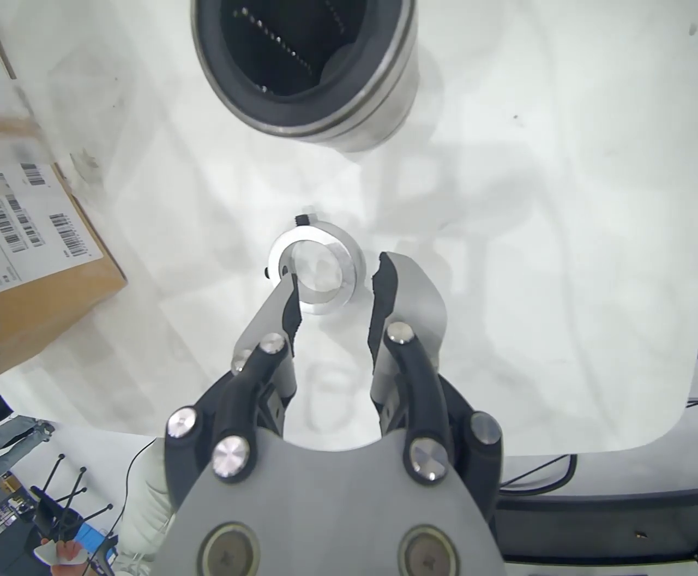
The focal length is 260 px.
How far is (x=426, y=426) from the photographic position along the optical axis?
0.062 m

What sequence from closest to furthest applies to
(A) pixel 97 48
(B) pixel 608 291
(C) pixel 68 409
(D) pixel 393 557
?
(D) pixel 393 557 < (B) pixel 608 291 < (A) pixel 97 48 < (C) pixel 68 409

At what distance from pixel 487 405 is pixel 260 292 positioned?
0.517 feet

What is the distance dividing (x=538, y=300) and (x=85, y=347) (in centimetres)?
40.2

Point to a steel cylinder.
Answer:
(392, 99)

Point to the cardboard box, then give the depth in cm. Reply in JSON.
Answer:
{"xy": [49, 273], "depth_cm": 15.6}

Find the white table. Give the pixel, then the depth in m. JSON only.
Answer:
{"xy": [545, 218], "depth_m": 0.108}

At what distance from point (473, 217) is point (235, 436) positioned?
12.2cm

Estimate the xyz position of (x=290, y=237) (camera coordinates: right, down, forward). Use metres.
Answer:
(-0.025, -0.021, 0.139)

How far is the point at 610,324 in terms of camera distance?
0.114m

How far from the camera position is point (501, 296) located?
12.6cm

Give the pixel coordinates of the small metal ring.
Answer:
[316, 234]

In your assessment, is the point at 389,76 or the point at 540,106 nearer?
the point at 389,76

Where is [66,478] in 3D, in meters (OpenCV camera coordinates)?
(-2.982, 2.224, 2.527)

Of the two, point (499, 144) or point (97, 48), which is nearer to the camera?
point (499, 144)

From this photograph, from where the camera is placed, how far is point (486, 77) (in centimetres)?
9.6

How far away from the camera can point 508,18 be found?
86mm

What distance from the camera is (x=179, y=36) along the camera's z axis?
0.123 metres

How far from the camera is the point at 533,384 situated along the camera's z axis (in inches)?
5.40

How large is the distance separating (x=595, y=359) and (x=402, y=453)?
135 millimetres

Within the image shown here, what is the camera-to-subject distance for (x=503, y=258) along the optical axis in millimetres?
119
